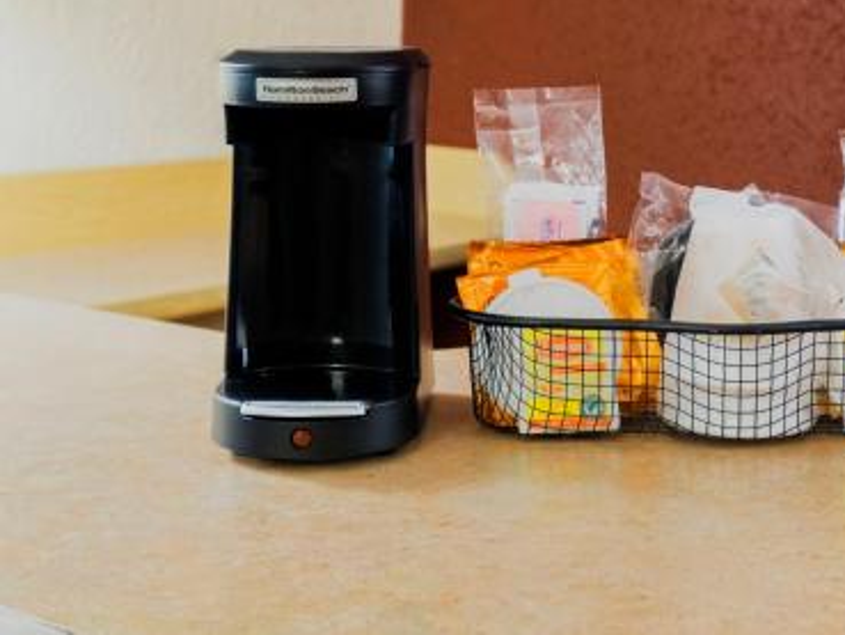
object width the white wrapped package located at x=752, y=292:
8 centimeters
the coffee maker located at x=324, y=255 width:
10 centimeters
the white wrapped package located at x=752, y=292 actual length:
12 centimeters
the coffee maker located at x=324, y=255 end-to-end length:
21 centimeters
the wire basket located at x=727, y=374 depth value:
119 centimeters
distance camera to the white wrapped package located at x=752, y=292:
120 centimeters
